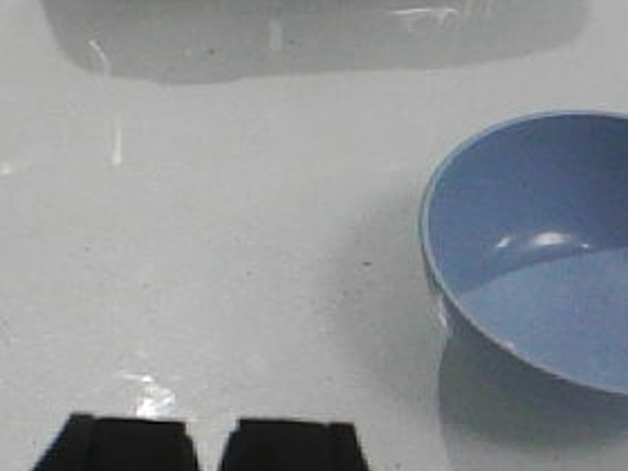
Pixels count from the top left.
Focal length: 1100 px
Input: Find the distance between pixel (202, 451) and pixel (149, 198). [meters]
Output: About 0.131 m.
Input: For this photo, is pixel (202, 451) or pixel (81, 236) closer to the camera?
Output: Pixel (202, 451).
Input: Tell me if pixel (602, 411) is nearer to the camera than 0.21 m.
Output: No.
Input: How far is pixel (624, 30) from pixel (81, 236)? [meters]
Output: About 0.296 m.
